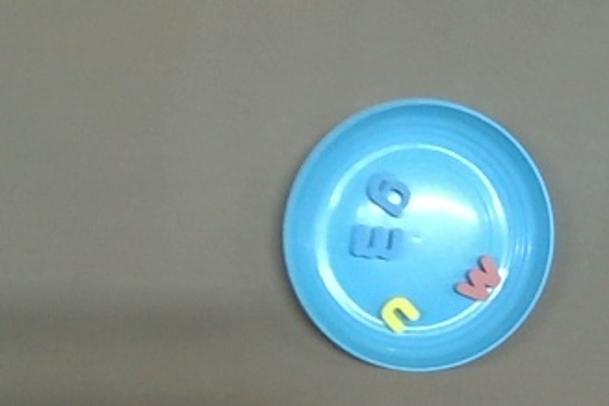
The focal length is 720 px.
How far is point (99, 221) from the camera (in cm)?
52.9
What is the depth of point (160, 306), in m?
0.537
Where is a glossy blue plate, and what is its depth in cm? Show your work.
Pixel: (418, 217)
Endpoints: (418, 101), (418, 369)
Span in the image = 369 - 101 = 268 px
Actual span ~ 19.6 cm
Depth = focal length * actual span / span in the image = 720 * 19.6 / 268 = 52.7 cm
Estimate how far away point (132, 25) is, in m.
0.517
